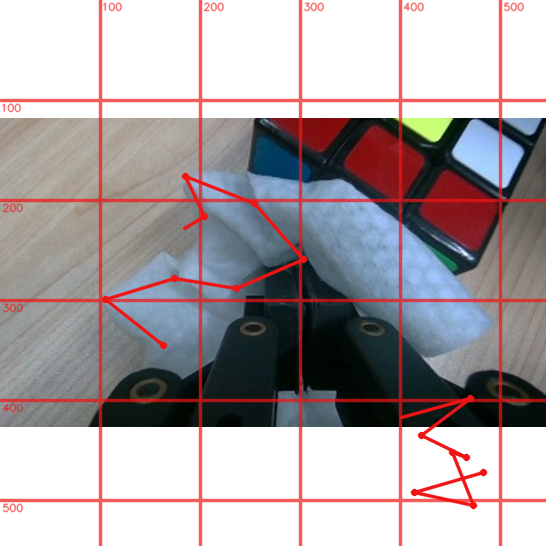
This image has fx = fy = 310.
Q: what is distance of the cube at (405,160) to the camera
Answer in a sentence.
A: The camera is separated from the cube at (405,160) by 68 mm.
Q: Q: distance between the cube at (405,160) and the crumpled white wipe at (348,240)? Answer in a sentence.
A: In the real scene, the cube at (405,160) and the crumpled white wipe at (348,240) are separated by 25 mm, point to point.
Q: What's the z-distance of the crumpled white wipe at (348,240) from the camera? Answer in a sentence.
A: The crumpled white wipe at (348,240) is at a depth of 59 mm.
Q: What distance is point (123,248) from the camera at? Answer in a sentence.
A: The range from the camera to point (123,248) is 111 mm.
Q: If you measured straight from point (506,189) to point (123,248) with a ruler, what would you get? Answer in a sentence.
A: Point (506,189) and point (123,248) sit about 113 mm from each other.
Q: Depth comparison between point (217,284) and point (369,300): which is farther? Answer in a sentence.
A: Out of point (217,284) and point (369,300), the one further from the camera is point (217,284).
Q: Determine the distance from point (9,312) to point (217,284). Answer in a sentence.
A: distance from point (9,312) to point (217,284) is roughly 71 mm
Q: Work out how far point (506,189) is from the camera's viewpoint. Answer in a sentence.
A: Point (506,189) lies at roughly 70 mm from the camera.
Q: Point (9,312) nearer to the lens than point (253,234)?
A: No.
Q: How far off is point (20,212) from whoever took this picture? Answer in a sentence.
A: Point (20,212) lies at roughly 109 mm from the camera.
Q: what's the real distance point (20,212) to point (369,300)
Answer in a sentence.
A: The actual distance between point (20,212) and point (369,300) is close to 122 mm.
